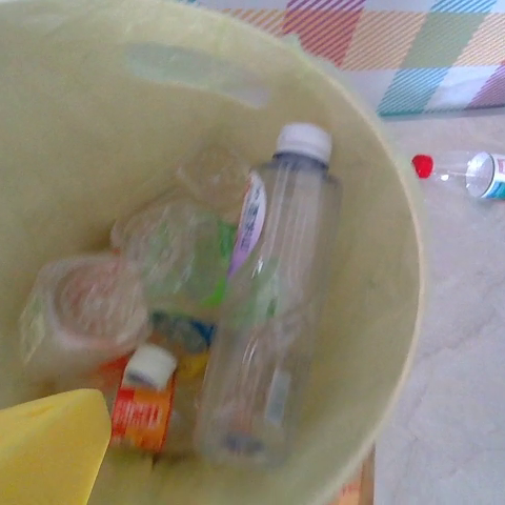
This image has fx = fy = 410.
For the bottle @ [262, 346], the stationary target, which direction must the bin @ [103, 89] be moved horizontally in the image? -> right
Quick check: if the gripper pushes 2 inches straight ahead, do the fingertips go beyond the bottle? -> no
Looking at the frame, which way is the bottle from the bin @ [103, 89], up or down? -> down
